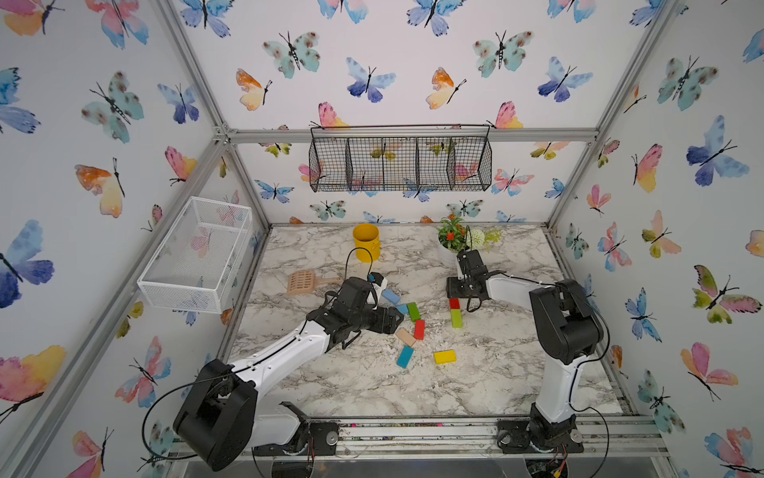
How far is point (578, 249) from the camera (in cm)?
110.4
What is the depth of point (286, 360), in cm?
50.1
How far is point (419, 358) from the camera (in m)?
0.89
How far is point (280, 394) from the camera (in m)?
0.83
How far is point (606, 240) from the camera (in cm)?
95.6
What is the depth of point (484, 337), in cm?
93.2
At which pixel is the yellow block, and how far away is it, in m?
(441, 357), 0.883 m
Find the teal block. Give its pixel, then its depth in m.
(404, 357), 0.890 m
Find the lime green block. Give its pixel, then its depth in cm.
(456, 313), 97.6 cm
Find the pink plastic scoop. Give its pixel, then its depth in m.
(300, 282), 1.037 m
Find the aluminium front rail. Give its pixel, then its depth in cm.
(622, 436), 76.8 cm
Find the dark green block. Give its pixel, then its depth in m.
(414, 315), 0.976 m
